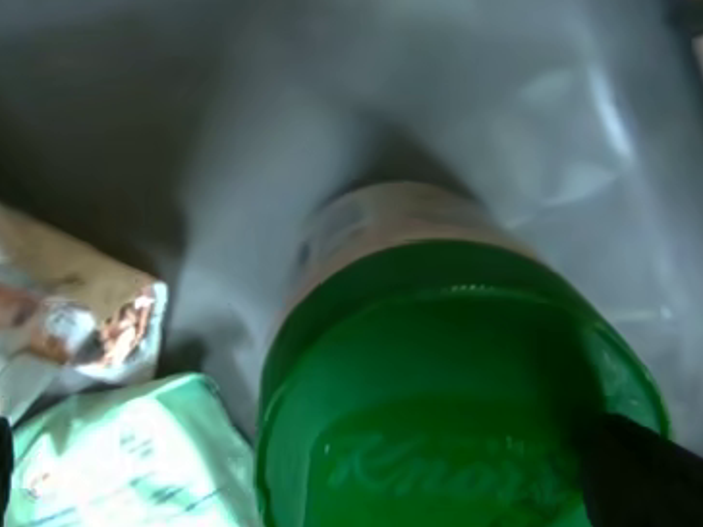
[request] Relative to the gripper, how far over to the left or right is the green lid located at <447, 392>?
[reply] 22 mm to the right.
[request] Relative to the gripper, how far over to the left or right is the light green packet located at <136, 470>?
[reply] 42 mm to the left.
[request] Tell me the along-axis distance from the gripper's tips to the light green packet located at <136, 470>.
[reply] About 54 mm.
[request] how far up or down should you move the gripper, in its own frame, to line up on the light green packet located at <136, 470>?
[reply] 66 mm down.
